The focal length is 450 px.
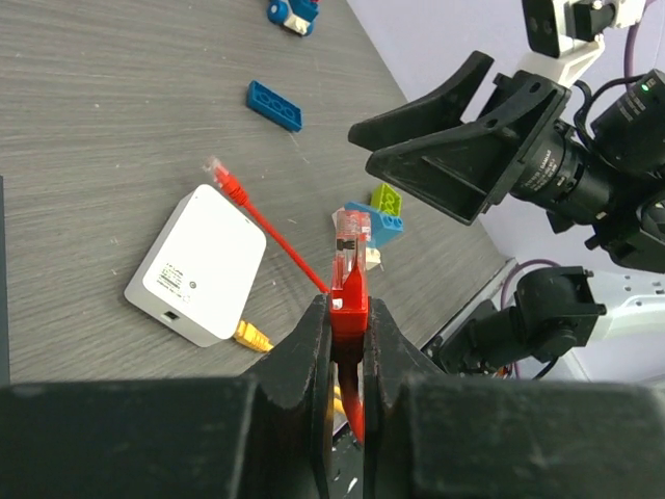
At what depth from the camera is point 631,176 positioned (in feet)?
1.049

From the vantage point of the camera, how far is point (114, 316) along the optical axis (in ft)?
0.906

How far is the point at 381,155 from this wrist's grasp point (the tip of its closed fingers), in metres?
0.151

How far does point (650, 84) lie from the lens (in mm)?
283

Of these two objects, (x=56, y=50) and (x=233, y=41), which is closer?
(x=56, y=50)

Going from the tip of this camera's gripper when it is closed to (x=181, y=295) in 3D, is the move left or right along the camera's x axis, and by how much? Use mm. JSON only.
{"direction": "left", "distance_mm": 97}

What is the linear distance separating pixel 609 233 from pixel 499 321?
0.634 feet

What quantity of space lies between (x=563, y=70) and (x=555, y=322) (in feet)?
0.895

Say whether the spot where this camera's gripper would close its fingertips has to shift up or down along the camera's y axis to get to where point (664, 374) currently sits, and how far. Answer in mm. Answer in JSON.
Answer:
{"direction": "down", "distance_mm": 188}

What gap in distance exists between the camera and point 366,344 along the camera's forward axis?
0.101m

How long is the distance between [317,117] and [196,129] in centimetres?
19.2

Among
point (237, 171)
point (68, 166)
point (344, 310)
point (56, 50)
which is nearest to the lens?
point (344, 310)

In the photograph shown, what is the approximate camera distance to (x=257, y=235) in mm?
353

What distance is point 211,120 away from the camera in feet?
1.373

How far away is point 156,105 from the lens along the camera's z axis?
38.1 cm

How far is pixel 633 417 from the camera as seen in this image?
1.23 inches

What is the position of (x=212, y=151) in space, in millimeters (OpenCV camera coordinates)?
(-105, -86, 401)

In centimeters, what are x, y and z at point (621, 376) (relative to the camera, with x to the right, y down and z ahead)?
(49.9, 22.0, 74.4)

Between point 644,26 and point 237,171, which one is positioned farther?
point 644,26

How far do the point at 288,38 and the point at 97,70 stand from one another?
0.307 m

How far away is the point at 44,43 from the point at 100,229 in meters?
0.154

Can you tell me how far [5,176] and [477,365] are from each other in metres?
0.470

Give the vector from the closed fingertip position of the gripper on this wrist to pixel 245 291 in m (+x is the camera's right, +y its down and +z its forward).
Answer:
(-0.066, 0.011, 0.173)

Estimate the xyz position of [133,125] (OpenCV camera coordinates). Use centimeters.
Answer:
(-15.4, -9.6, 35.5)

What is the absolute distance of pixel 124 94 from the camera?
14.25 inches

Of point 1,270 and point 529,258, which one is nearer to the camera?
point 1,270

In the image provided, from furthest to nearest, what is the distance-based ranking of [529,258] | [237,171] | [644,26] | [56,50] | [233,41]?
1. [529,258]
2. [644,26]
3. [233,41]
4. [237,171]
5. [56,50]
